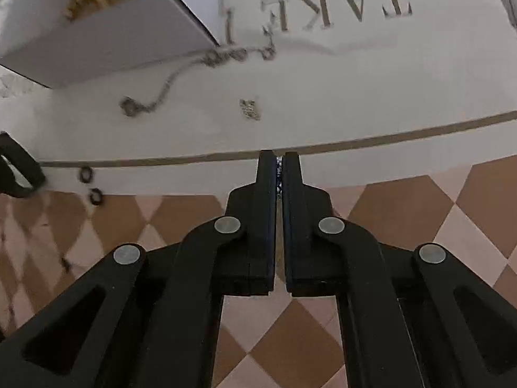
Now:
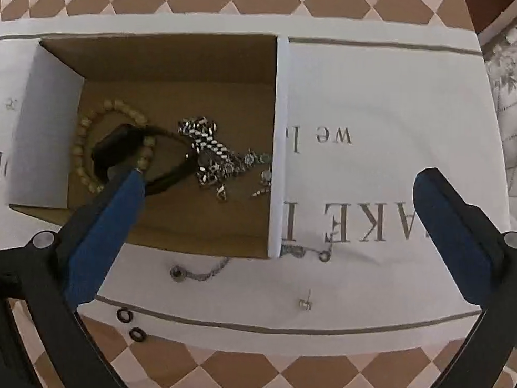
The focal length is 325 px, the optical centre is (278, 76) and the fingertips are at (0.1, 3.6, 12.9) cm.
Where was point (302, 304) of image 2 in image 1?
[246, 110]
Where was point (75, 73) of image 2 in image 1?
out of view
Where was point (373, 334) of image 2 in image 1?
[355, 150]
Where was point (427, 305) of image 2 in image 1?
[423, 106]
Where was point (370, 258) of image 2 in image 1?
[321, 47]
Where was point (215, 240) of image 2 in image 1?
[162, 59]
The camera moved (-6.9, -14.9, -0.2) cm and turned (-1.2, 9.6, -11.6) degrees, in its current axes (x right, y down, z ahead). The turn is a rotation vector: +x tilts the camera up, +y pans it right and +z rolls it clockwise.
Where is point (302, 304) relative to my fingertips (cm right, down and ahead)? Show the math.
Same point in image 1: (246, 110)
Lens distortion: too large to triangulate
Depth ≈ 18.8 cm
Right of the camera ≈ 1.7 cm
Down from the camera ≈ 16.1 cm
From the fingertips = (right, down, depth) − fingertips = (1.7, 16.1, 18.8) − (0.1, 3.6, 12.9) = (1.6, 12.5, 5.9) cm
Is that point where the fingertips would close? no
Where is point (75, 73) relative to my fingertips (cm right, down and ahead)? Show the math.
Same point in image 1: out of view, so can't triangulate
Depth ≈ 23.5 cm
Right of the camera ≈ -17.1 cm
Down from the camera ≈ -0.3 cm
From the fingertips = (right, down, depth) − fingertips = (-17.1, -0.3, 23.5) − (0.1, 3.6, 12.9) = (-17.2, -3.9, 10.6) cm
Is that point where the fingertips would close? no
